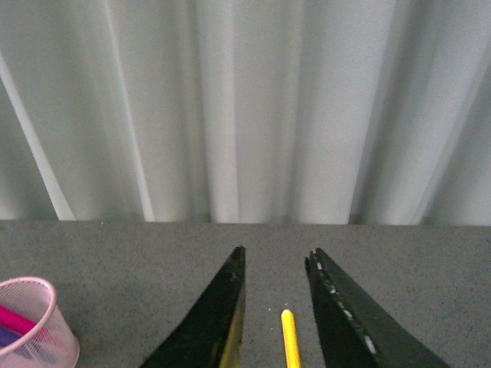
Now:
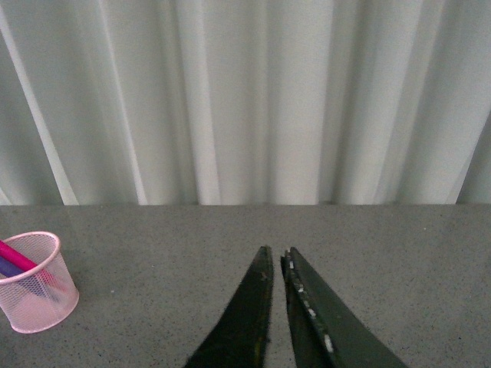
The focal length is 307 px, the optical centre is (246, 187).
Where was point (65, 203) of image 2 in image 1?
[60, 218]
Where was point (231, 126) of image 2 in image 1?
[255, 136]
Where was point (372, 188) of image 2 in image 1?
[410, 208]
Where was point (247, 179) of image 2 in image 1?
[269, 194]
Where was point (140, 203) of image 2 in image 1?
[146, 219]
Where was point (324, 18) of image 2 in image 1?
[381, 12]
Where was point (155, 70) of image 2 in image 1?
[167, 68]
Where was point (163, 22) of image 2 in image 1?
[178, 10]
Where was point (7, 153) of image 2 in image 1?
out of view
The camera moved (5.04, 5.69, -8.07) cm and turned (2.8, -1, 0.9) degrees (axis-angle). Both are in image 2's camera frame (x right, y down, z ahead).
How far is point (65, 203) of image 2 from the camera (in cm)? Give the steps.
Match in image 1: (60, 218)
Lens distortion: small
Corrected for the turn = (60, 218) rotated by (-2.8, 1, -0.9) degrees = (67, 236)
Parallax in y = 236 − 203 = 33 px
Pixels from centre = 236 − 187 = 49 px
Depth = (focal length × move down − pixels from centre × move ahead) / parallax = (307 × 5.69 − 49 × (-8.07)) / 33 = (1746.83 − (-395.43)) / 33 = 2142.26 / 33 = 64.9 cm
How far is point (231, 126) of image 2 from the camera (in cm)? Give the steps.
Match in image 1: (255, 136)
Lens distortion: small
Corrected for the turn = (255, 136) rotated by (-2.8, 1, -0.9) degrees = (260, 151)
Parallax in x = 260 − 231 = 29 px
Pixels from centre = 260 − 246 = 14 px
Depth = (focal length × move right − pixels from centre × move ahead) / parallax = (307 × 5.04 − 14 × (-8.07)) / 29 = (1547.28 − (-112.98)) / 29 = 1660.26 / 29 = 57.3 cm
